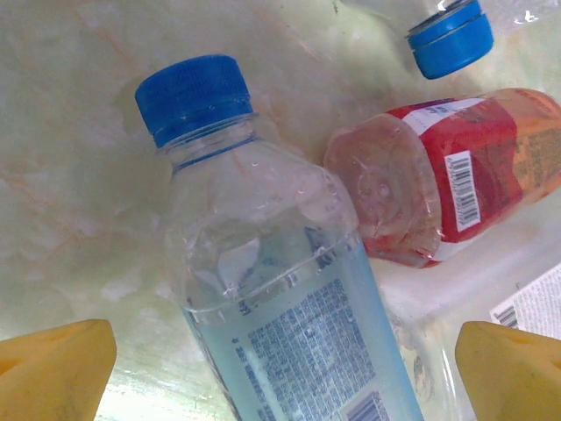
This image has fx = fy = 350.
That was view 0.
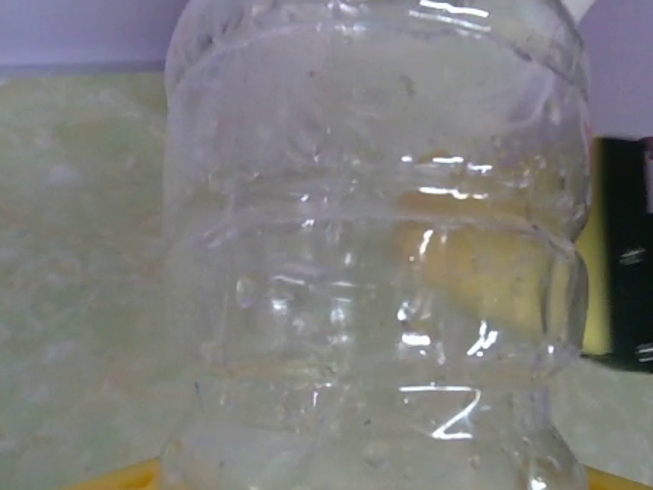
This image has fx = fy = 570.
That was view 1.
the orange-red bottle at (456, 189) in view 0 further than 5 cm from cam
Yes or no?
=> yes
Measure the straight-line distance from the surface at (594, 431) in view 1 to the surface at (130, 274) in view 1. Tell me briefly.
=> Looks like 35.4 cm.
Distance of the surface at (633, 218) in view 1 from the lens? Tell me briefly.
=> Roughly 14.6 cm.
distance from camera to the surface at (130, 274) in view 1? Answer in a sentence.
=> Its depth is about 37.6 cm.
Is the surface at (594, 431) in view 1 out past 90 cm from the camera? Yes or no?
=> no
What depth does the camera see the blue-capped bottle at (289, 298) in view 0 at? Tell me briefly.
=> Roughly 8.8 cm from the viewpoint.
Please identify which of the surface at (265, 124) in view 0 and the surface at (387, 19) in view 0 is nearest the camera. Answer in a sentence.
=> The nearer one is the surface at (265, 124) in view 0.
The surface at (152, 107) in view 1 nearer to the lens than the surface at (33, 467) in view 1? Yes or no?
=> no
